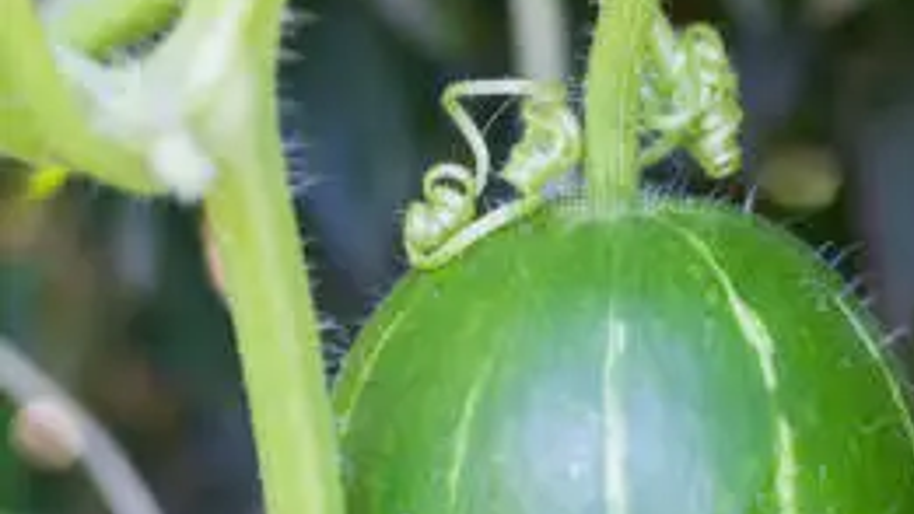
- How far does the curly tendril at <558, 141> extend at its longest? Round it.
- 5cm
